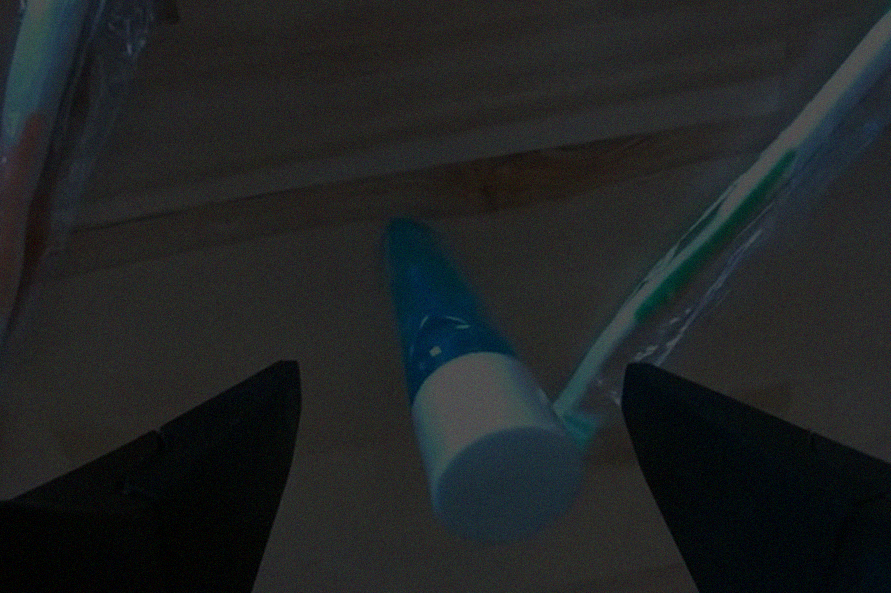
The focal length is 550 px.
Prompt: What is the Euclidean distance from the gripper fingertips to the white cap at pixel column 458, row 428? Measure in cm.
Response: 3.2 cm

